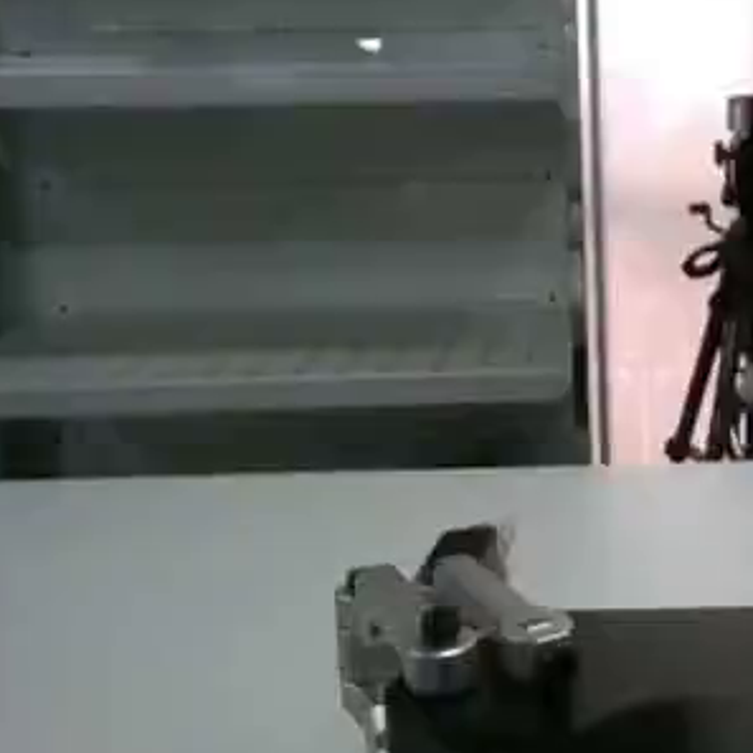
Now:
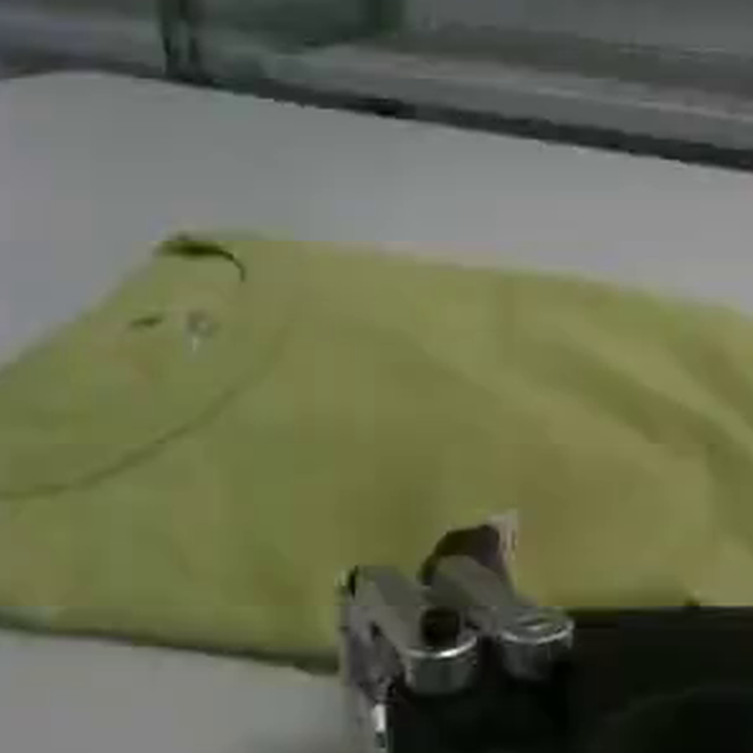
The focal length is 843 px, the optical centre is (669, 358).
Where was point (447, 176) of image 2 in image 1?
out of view
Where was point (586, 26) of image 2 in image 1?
[243, 295]
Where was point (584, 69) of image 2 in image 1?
[235, 345]
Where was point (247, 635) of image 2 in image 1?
out of view
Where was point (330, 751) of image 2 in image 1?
out of view
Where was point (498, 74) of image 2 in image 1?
[133, 368]
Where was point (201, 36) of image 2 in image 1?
out of view
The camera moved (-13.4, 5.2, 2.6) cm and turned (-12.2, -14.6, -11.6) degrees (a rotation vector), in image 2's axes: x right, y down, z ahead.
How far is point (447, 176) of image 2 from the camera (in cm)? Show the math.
In image 1: out of view, so can't triangulate
Estimated depth ≈ 55.7 cm
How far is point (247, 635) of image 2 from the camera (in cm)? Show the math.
In image 1: out of view, so can't triangulate
Estimated depth ≈ 20.0 cm
